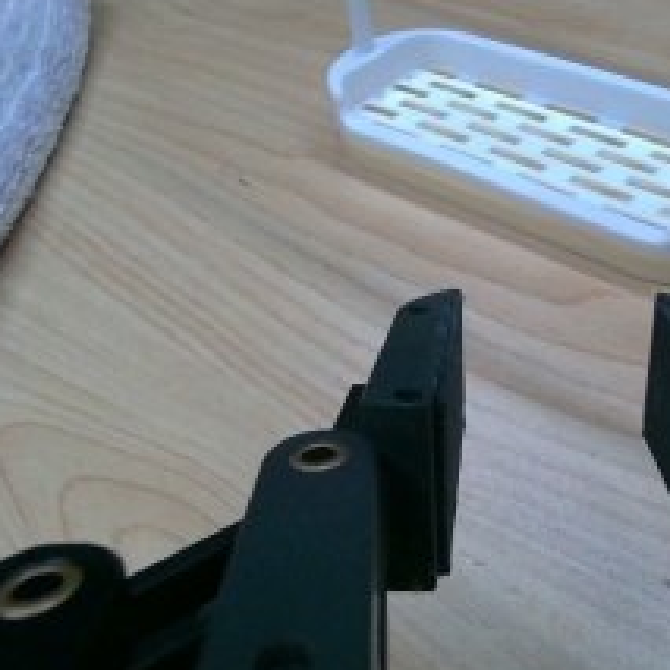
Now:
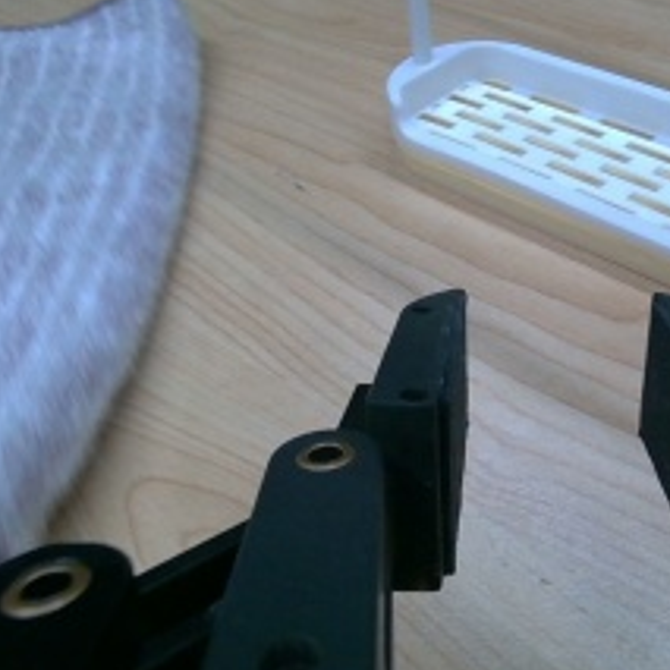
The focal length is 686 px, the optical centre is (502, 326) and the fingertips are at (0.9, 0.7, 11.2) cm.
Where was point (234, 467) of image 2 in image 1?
[169, 463]
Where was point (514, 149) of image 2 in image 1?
[457, 136]
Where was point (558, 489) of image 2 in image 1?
[497, 473]
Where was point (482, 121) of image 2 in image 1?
[426, 109]
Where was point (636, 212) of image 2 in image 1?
[577, 194]
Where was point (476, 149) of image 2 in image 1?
[419, 137]
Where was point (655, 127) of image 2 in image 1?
[600, 109]
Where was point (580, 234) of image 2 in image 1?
[522, 219]
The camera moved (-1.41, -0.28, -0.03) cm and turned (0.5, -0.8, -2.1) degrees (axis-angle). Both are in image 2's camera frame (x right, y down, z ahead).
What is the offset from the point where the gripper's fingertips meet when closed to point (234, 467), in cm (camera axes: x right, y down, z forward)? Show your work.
Match in image 1: (169, 463)
Lens distortion: small
With the camera's turn undone = (169, 463) rotated by (-0.5, 0.8, 2.1) degrees = (175, 456)
Parallax in x = 175 − 234 = -59 px
Pixels from centre = 175 − 502 = -327 px
Depth = (focal length × move right − pixels from centre × move ahead) / parallax = (686 × (-1.41) − (-327) × (-0.03)) / (-59) = (-967.26 − 9.81) / (-59) = -977.07 / (-59) = 16.6 cm
Right of the camera = (x − centre x) × depth / focal length = (234 − 502) × 16.6 / 686 = -6.5 cm
Down from the camera = (y − centre y) × depth / focal length = (467 − 326) × 16.6 / 686 = 3.4 cm
From the fingertips = (right, down, depth) − fingertips = (-6.5, 3.4, 16.6) − (0.9, 0.7, 11.2) = (-7.4, 2.7, 5.4) cm
Would closing now pinch that exact spot? no
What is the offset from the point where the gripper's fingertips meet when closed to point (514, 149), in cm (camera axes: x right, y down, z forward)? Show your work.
Match in image 1: (457, 136)
Lens distortion: small
With the camera's turn undone = (457, 136) rotated by (-0.5, 0.8, 2.1) degrees = (474, 141)
Parallax in x = 474 − 514 = -40 px
Pixels from centre = 474 − 502 = -28 px
Depth = (focal length × move right − pixels from centre × move ahead) / parallax = (686 × (-1.41) − (-28) × (-0.03)) / (-40) = (-967.26 − 0.84) / (-40) = -968.1 / (-40) = 24.2 cm
Right of the camera = (x − centre x) × depth / focal length = (514 − 502) × 24.2 / 686 = 0.4 cm
Down from the camera = (y − centre y) × depth / focal length = (149 − 326) × 24.2 / 686 = -6.2 cm
From the fingertips = (right, down, depth) − fingertips = (0.4, -6.2, 24.2) − (0.9, 0.7, 11.2) = (-0.5, -6.9, 13.0) cm
Would closing now pinch that exact spot? no
